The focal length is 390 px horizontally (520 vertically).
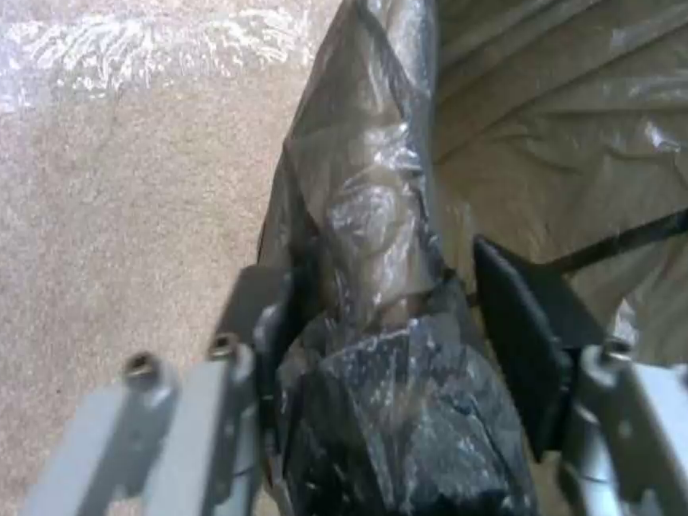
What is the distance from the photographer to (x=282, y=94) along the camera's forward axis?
35.1 cm

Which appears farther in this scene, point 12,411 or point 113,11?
point 113,11

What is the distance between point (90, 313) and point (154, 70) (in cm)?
14.9

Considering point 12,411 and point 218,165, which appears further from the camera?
point 218,165

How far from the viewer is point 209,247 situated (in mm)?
307

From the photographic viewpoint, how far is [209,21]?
33.2 centimetres

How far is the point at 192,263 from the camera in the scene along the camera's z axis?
30.0 cm

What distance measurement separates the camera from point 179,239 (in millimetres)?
299

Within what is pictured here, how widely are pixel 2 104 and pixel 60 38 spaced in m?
0.05

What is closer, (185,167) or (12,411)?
(12,411)

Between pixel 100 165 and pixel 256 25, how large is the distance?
159 mm

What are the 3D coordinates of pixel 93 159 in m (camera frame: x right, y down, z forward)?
(-0.183, -0.054, 0.283)

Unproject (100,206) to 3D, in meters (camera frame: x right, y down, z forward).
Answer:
(-0.177, -0.028, 0.280)

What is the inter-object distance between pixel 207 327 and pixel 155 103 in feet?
0.46

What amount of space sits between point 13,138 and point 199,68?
13.5 cm

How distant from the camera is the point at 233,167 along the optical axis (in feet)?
1.06

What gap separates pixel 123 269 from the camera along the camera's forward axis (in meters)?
0.28

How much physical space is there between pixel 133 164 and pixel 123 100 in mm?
39

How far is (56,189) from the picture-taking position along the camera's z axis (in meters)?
0.27

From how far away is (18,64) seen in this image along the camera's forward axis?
272mm

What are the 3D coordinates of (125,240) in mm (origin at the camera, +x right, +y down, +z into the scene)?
(-161, -10, 284)
